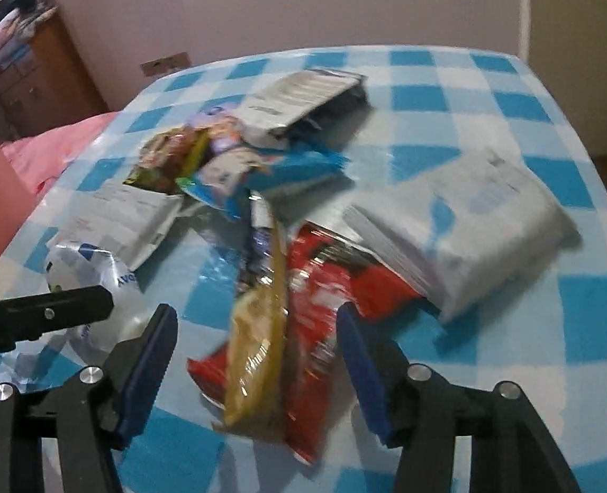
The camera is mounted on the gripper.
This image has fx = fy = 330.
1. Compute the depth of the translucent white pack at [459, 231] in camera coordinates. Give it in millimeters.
The translucent white pack at [459, 231] appears at a camera distance of 157 millimeters.
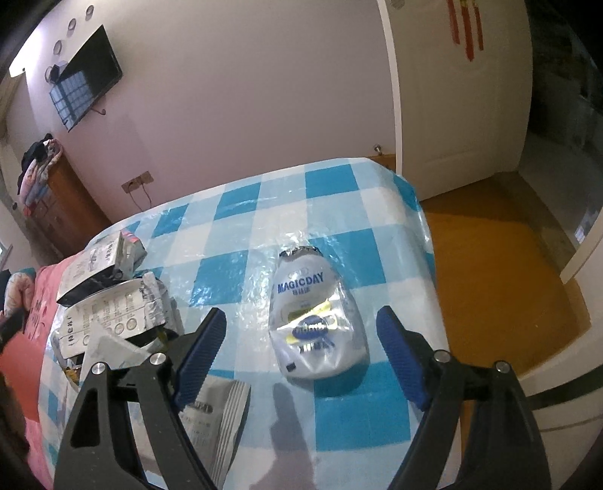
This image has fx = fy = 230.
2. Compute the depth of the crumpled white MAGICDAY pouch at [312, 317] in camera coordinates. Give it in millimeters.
The crumpled white MAGICDAY pouch at [312, 317] appears at a camera distance of 141 millimeters.
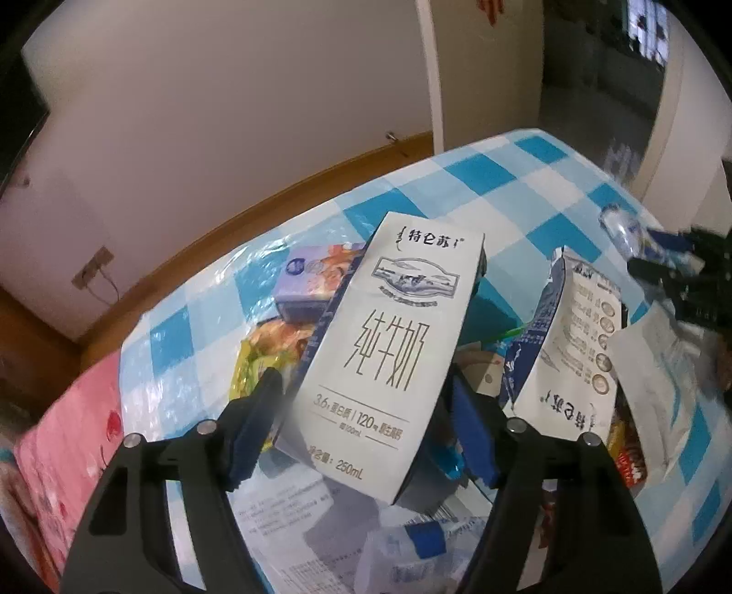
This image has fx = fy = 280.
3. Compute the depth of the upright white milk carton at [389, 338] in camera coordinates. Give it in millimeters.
The upright white milk carton at [389, 338] appears at a camera distance of 111 millimeters.
